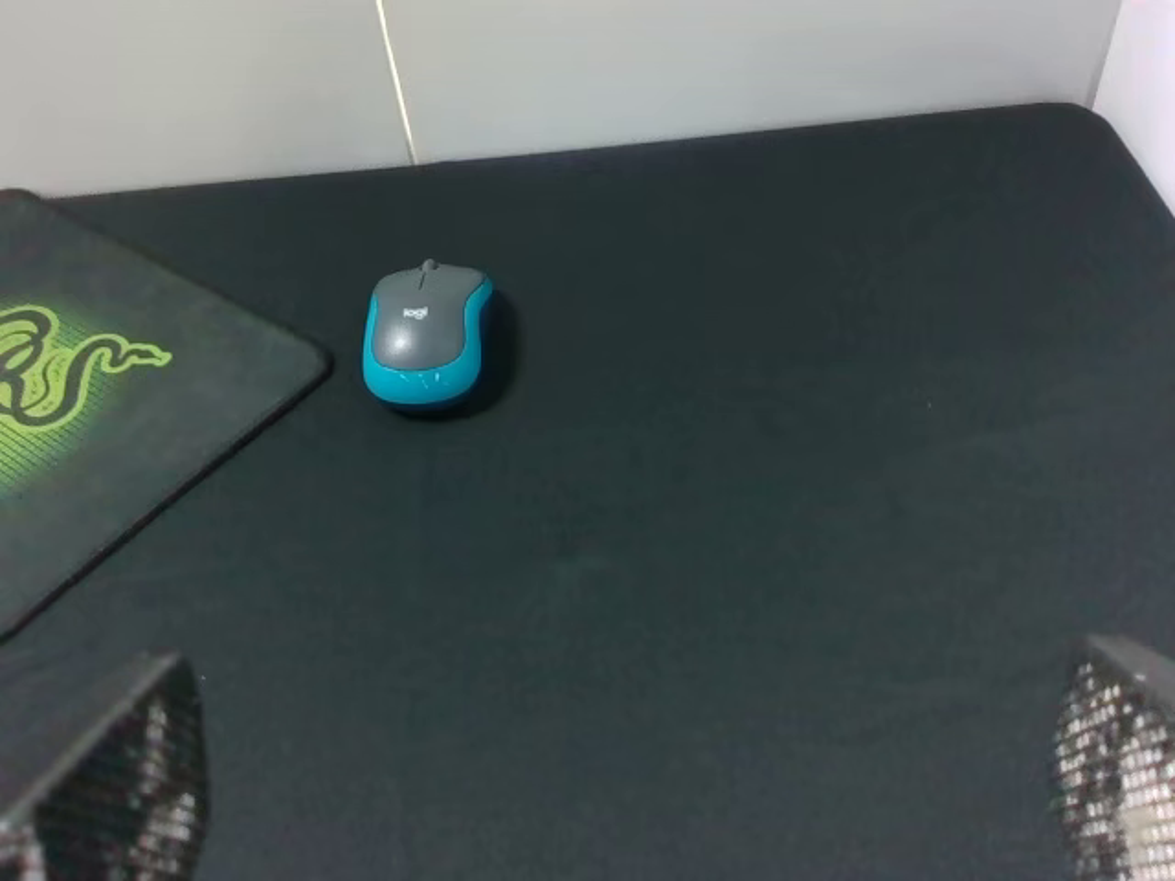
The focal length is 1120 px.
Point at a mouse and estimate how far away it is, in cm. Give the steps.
Position in the image: (425, 333)
Edges: (366, 327), (481, 343)
Span in the image = sqrt((481 - 366)^2 + (343 - 327)^2) = 116 px
Physical span: about 5.4 cm
Distance = focal length * physical span / span in the image = 1120 * 5.4 / 116 = 52.1 cm
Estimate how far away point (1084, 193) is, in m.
0.582
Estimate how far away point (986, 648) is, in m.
0.404
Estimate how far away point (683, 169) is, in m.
0.625
